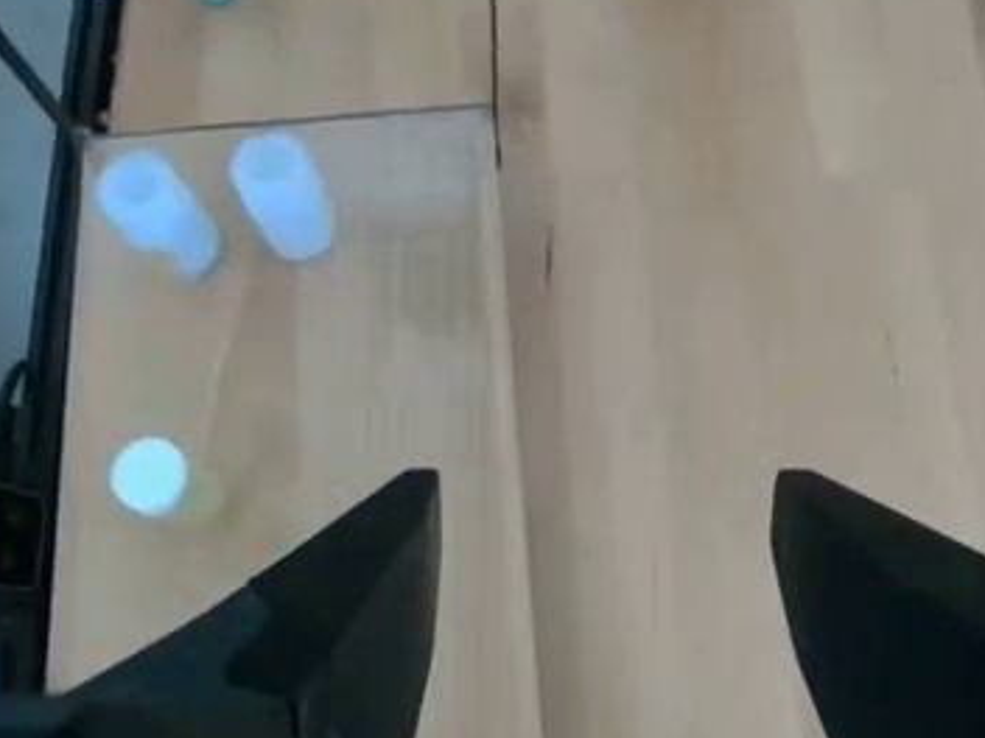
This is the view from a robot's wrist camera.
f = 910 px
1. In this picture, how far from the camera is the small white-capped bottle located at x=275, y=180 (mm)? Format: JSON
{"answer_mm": 355}
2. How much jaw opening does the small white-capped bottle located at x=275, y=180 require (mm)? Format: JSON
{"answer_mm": 33}
